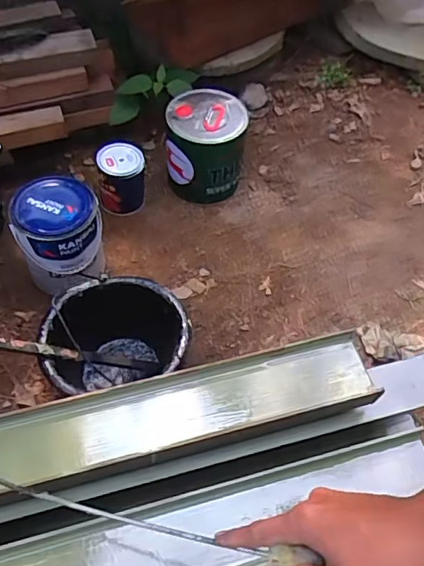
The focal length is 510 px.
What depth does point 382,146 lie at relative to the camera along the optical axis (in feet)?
4.732

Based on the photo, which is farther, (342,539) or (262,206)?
(262,206)

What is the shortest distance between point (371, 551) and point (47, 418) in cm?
44.8

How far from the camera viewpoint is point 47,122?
1.166 m

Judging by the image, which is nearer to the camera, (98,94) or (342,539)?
(342,539)

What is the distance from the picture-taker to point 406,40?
1.545 meters

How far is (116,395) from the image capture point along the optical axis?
677 mm

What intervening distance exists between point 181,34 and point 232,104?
0.270 metres

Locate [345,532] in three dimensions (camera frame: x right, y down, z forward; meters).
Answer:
(0.098, 0.184, 0.381)

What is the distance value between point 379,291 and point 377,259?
8.7 centimetres

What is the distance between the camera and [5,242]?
1.138 metres

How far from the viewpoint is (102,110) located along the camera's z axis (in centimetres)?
123.9

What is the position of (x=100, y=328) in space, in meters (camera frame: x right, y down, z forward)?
(-0.208, 0.083, 0.941)

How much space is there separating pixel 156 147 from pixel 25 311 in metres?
0.598

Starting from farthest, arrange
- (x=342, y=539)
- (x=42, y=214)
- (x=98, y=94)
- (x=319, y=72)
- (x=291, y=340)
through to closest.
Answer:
(x=319, y=72) → (x=98, y=94) → (x=291, y=340) → (x=42, y=214) → (x=342, y=539)

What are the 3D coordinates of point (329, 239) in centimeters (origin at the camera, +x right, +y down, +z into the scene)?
(27.8, -10.4, 122.8)

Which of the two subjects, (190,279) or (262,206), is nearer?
(190,279)

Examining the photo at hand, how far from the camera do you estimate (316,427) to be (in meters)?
0.735

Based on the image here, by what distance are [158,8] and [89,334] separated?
77.1cm

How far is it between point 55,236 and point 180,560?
594 millimetres

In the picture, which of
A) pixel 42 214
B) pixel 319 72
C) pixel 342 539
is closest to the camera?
pixel 342 539

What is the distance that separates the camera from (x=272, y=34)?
1.449 m

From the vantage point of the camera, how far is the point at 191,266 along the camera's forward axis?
3.799 ft
